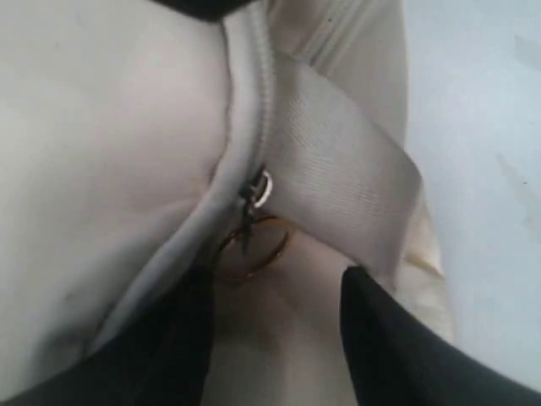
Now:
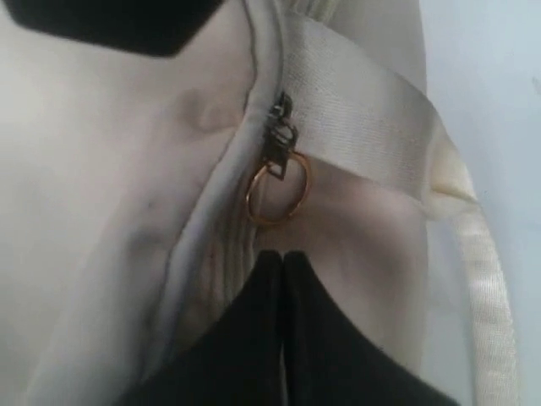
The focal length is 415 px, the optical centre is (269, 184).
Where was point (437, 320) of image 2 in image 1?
hidden
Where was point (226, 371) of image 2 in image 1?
on the gripper
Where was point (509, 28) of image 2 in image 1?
[531, 78]
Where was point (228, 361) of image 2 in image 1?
on the gripper
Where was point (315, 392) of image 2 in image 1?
on the gripper
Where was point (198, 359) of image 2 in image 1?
on the gripper
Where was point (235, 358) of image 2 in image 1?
on the gripper
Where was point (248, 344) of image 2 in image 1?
on the gripper
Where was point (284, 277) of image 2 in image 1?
on the gripper
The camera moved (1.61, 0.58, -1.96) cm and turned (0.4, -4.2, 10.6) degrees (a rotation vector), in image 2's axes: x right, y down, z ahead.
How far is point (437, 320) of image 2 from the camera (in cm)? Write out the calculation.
In image 1: hidden, so can't triangulate
Depth by eye ≈ 22.1 cm
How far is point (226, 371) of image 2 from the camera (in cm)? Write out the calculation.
In image 1: it moves with the camera, so can't triangulate
Depth by eye ≈ 6.8 cm
